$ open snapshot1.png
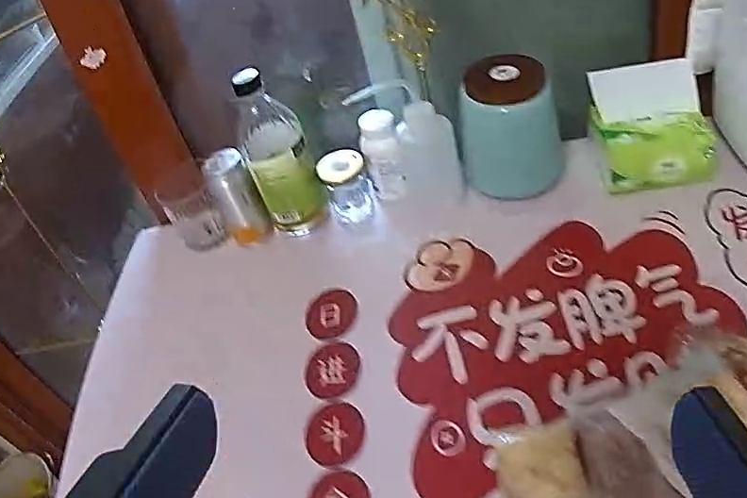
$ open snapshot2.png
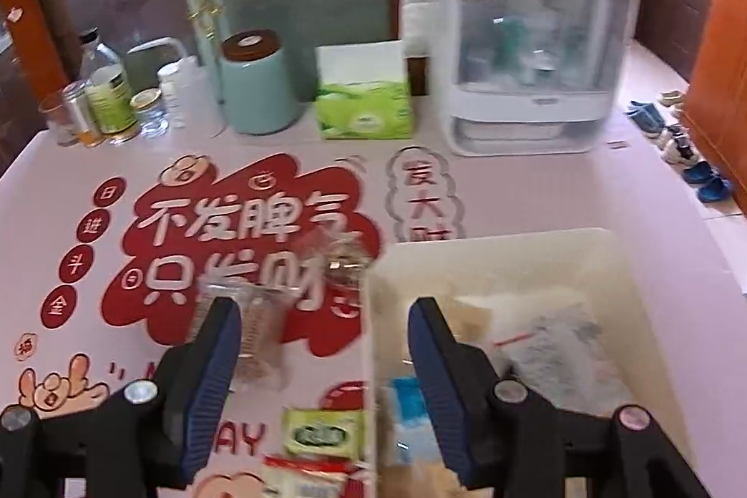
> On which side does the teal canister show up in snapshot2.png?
left
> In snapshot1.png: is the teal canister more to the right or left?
right
